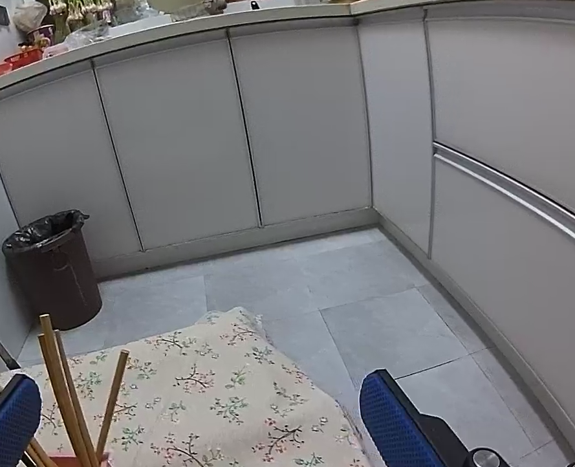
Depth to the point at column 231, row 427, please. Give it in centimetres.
42.4
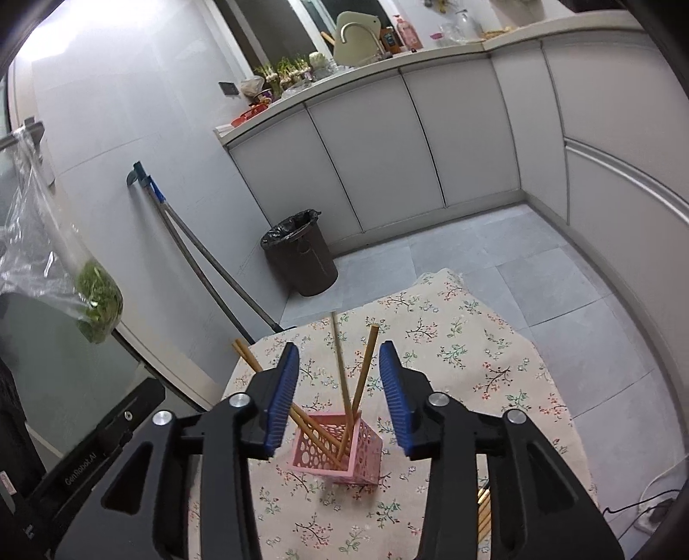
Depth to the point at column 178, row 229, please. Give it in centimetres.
68.4
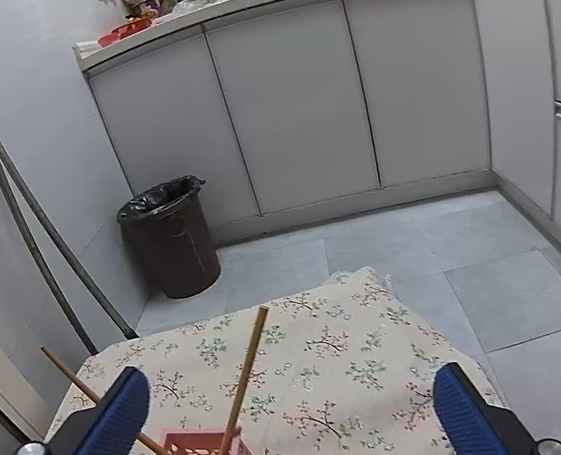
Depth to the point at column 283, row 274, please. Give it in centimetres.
115.3
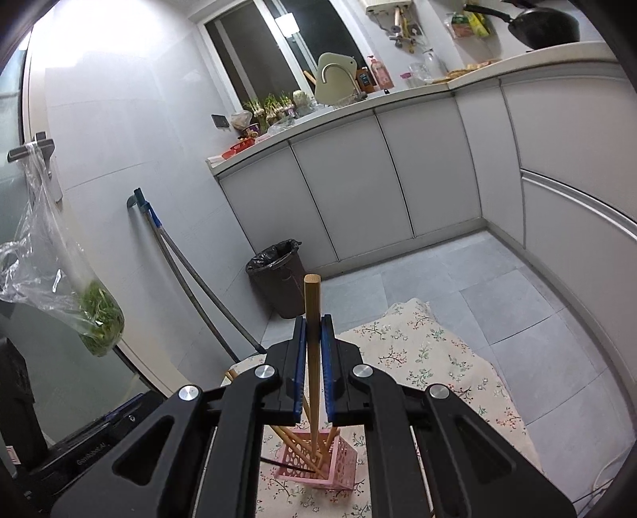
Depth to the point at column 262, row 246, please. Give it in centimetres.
127.6
